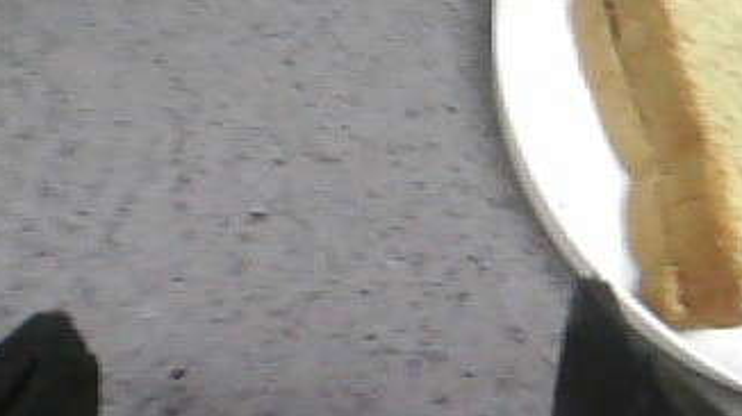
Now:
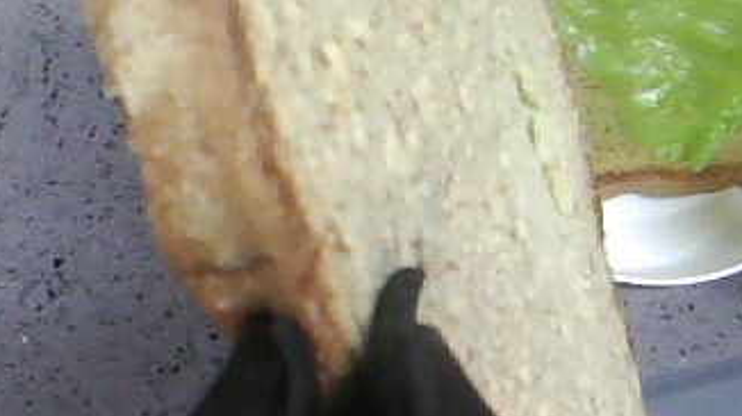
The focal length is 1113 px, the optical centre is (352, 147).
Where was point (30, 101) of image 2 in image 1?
[157, 185]
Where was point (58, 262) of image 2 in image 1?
[179, 378]
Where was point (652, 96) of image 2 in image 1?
moved
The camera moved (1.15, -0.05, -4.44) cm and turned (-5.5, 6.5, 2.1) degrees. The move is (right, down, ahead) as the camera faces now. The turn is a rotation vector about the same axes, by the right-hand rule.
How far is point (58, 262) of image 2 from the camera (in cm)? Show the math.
In image 1: (179, 378)
Lens distortion: small
Corrected for the turn = (179, 378) rotated by (5.5, -6.5, -2.1) degrees = (57, 281)
Parallax in y = 281 − 262 = 19 px
Pixels from centre = 281 − 147 = 134 px
Depth = (focal length × move down − pixels from centre × move ahead) / parallax = (1113 × (-0.05) − 134 × (-4.44)) / 19 = (-55.65 − (-594.96)) / 19 = 539.31 / 19 = 28.4 cm
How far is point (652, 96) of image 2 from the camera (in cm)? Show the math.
In image 1: it moved, so can't triangulate
Depth ≈ 28.5 cm
